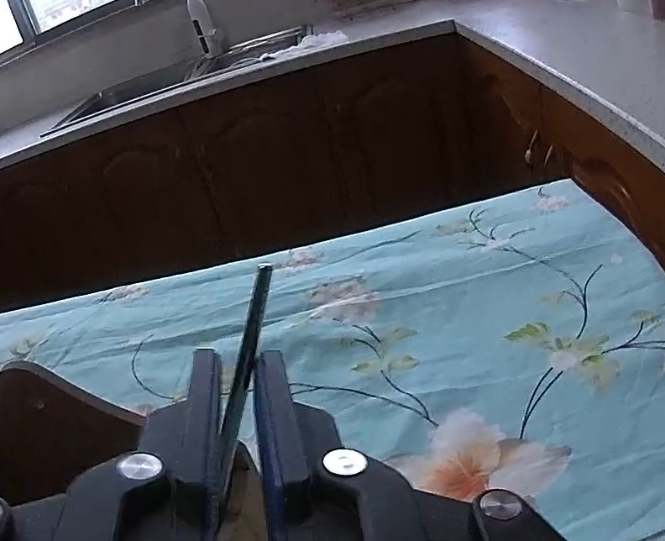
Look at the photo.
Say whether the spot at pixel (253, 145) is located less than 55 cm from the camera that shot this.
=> no
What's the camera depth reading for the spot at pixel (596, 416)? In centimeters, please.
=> 29 cm
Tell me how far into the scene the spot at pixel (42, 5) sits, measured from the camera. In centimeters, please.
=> 164 cm
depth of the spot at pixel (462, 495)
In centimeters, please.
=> 28 cm
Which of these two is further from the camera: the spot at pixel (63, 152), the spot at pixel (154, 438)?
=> the spot at pixel (63, 152)
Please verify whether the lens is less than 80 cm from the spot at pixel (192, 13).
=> no
